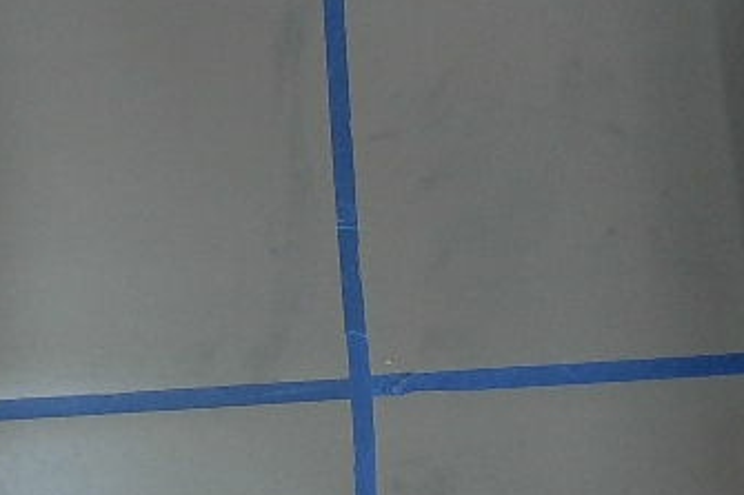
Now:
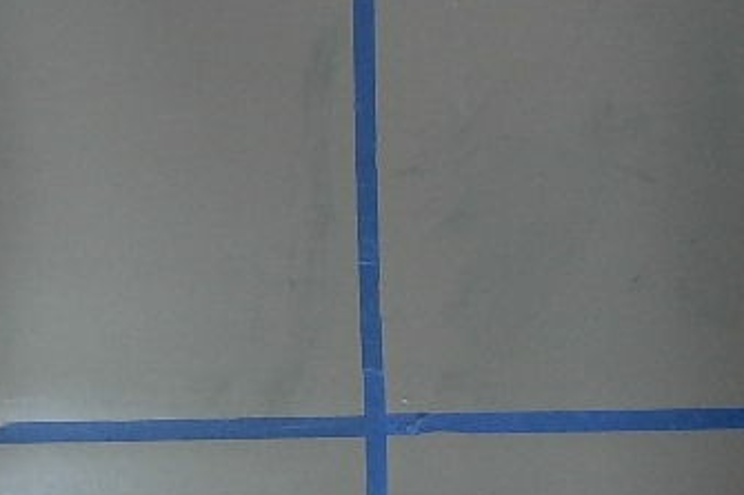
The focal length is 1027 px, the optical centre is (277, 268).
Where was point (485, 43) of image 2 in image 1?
[453, 6]
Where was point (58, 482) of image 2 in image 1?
[50, 457]
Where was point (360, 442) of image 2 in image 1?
[346, 405]
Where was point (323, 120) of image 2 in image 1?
[296, 89]
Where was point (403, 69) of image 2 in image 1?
[373, 35]
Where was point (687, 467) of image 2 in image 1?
[669, 415]
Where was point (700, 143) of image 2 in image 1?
[668, 95]
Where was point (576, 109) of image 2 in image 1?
[545, 68]
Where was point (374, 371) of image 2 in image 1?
[357, 334]
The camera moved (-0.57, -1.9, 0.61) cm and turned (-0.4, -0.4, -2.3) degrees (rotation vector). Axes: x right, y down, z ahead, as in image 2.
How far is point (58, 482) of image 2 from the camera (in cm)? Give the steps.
In image 1: (50, 457)
Lens distortion: small
With the camera's turn undone = (50, 457) rotated by (0.4, 0.4, 2.3) degrees = (51, 440)
Shift in y = 440 - 482 = -42 px
Pixels from centre = 440 - 268 = 172 px
Depth = (focal length * move down - pixels from centre * move ahead) / shift = (1027 * (-1.9) - 172 * 0.61) / (-42) = (-1951.3 - 104.92) / (-42) = -2056.22 / (-42) = 49.0 cm
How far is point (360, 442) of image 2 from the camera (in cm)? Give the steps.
In image 1: (346, 405)
Lens distortion: small
With the camera's turn undone = (346, 405) rotated by (0.4, 0.4, 2.3) degrees = (348, 401)
Shift in y = 401 - 442 = -41 px
Pixels from centre = 401 - 268 = 133 px
Depth = (focal length * move down - pixels from centre * move ahead) / shift = (1027 * (-1.9) - 133 * 0.61) / (-41) = (-1951.3 - 81.13) / (-41) = -2032.43 / (-41) = 49.6 cm
